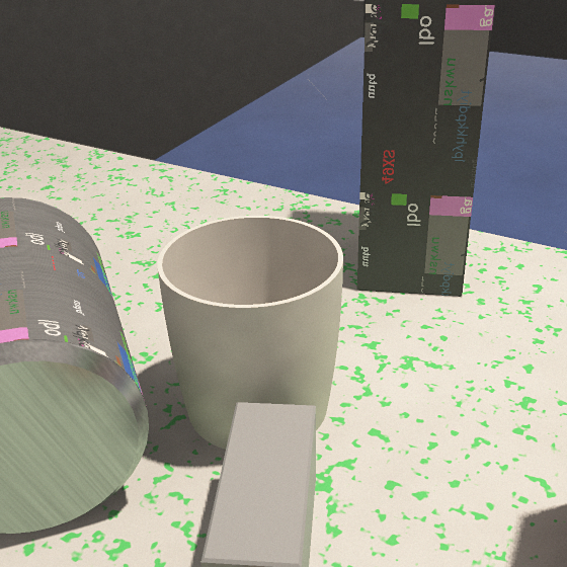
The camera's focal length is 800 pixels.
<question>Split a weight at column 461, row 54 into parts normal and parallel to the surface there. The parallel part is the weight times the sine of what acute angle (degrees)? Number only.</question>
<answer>90</answer>
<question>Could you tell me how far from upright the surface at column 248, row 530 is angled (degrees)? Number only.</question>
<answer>90</answer>
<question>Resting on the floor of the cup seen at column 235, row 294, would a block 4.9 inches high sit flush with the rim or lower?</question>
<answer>Nope</answer>
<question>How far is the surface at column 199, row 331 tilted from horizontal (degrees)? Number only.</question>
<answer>88</answer>
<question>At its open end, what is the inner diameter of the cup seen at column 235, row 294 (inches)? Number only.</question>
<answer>2.4</answer>
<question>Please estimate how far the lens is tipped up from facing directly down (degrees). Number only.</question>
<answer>59</answer>
